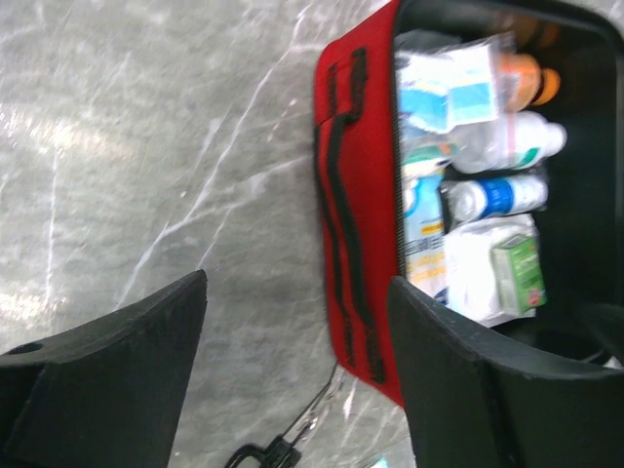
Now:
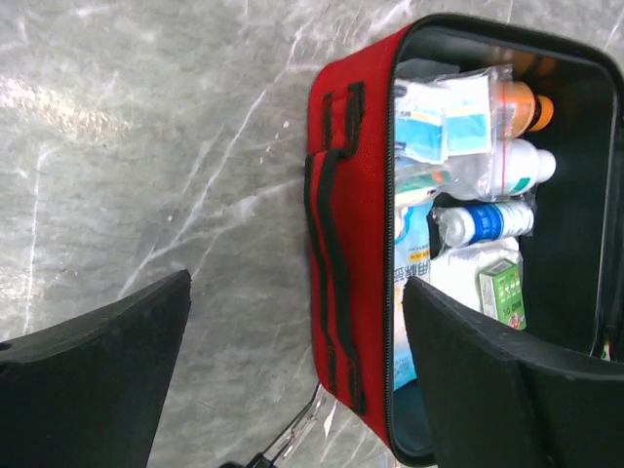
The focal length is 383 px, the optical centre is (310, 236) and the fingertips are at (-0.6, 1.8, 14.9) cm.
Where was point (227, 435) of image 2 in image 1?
[246, 416]
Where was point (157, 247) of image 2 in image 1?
[171, 222]
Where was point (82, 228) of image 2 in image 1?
[98, 203]
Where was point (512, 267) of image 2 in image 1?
[527, 241]
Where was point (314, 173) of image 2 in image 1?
[322, 141]
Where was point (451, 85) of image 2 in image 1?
[454, 55]
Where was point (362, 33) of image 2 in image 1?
[362, 14]
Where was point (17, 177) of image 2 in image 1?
[36, 154]
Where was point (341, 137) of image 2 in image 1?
[347, 105]
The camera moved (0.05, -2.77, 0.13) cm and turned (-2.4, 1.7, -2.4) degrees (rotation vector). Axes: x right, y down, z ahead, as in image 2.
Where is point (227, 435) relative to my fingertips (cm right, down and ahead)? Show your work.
Same point in image 1: (246, 416)
Lens distortion: small
Corrected for the turn = (246, 416) rotated by (2.4, -1.7, 2.4) degrees = (228, 395)
Disparity in y = 395 - 435 = -40 px
Pixels from centre = 395 - 236 = 159 px
Depth = (focal length * move down - pixels from centre * move ahead) / disparity = (383 * (-2.77) - 159 * 0.13) / (-40) = (-1060.91 - 20.67) / (-40) = -1081.58 / (-40) = 27.0 cm
Right of the camera: about -5.9 cm
Down from the camera: about 14.2 cm
From the fingertips = (right, down, depth) - fingertips = (-5.9, 14.2, 27.0) - (-0.6, 1.8, 14.9) = (-5.3, 12.4, 12.1) cm
Between the fingers? no
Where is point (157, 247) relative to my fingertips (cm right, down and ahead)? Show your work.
Same point in image 1: (171, 222)
Lens distortion: small
Corrected for the turn = (171, 222) rotated by (2.4, -1.7, 2.4) degrees = (159, 200)
Disparity in y = 200 - 247 = -47 px
Pixels from centre = 200 - 236 = -36 px
Depth = (focal length * move down - pixels from centre * move ahead) / disparity = (383 * (-2.77) - (-36) * 0.13) / (-47) = (-1060.91 - (-4.68)) / (-47) = -1056.23 / (-47) = 22.5 cm
Right of the camera = (x - centre x) * depth / focal length = (157 - 310) * 22.5 / 383 = -9.0 cm
Down from the camera = (y - centre y) * depth / focal length = (247 - 236) * 22.5 / 383 = 0.6 cm
From the fingertips = (right, down, depth) - fingertips = (-9.0, 0.6, 22.5) - (-0.6, 1.8, 14.9) = (-8.4, -1.2, 7.6) cm
Between the fingers? no
